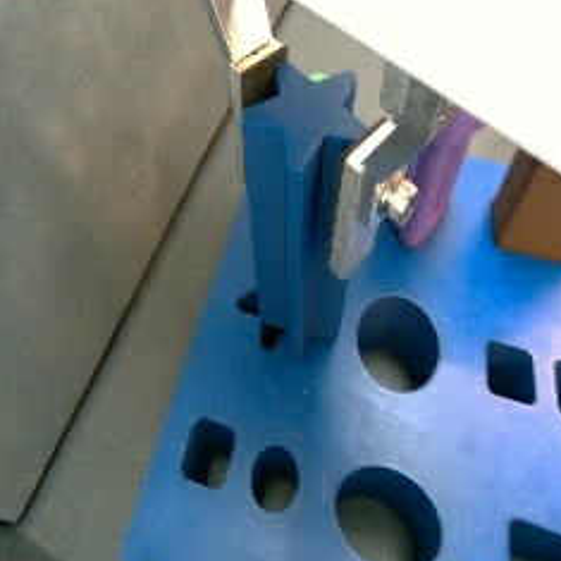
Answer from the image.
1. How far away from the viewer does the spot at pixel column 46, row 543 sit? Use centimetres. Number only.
21.0
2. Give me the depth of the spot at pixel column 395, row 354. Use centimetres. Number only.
24.2
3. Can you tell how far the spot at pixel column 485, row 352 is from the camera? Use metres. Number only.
0.195
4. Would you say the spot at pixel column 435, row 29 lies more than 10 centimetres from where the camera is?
No.
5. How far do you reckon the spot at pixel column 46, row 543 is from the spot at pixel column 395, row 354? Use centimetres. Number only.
22.4
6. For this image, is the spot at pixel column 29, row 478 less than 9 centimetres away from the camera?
No.
